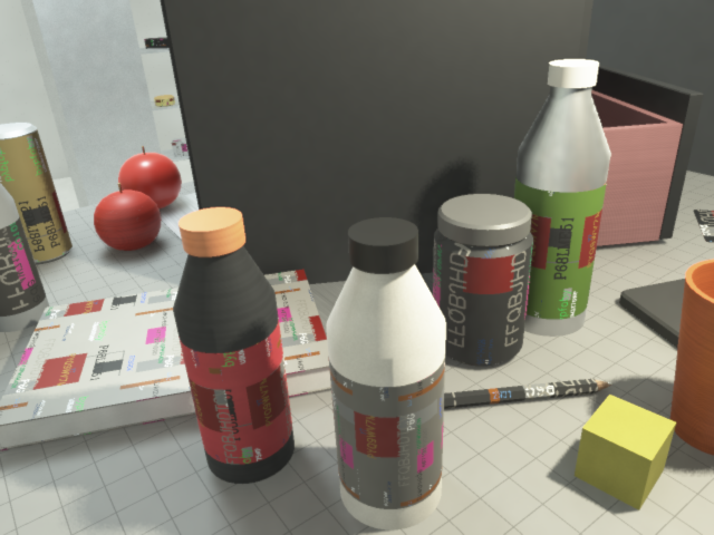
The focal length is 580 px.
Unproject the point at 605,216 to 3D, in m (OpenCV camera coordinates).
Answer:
(0.231, -0.047, 0.540)

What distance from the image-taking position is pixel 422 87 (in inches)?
17.92

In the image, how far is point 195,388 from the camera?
30.1cm

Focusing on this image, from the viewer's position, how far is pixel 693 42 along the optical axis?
3.028ft

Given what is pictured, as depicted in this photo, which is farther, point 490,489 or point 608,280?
point 608,280

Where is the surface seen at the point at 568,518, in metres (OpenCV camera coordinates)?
(0.107, 0.127, 0.293)

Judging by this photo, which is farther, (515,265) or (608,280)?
(608,280)

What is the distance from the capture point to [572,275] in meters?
0.412

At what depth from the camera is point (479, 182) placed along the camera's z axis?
1.630 ft

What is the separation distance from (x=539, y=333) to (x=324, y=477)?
0.204 meters

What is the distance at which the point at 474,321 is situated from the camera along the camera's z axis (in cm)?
38.5

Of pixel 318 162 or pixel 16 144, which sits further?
pixel 16 144

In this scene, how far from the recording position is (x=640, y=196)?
21.04 inches

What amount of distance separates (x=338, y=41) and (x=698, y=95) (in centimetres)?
31.2

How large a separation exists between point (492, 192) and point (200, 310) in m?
0.309

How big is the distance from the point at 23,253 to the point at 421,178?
330 millimetres

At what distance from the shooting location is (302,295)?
0.466m
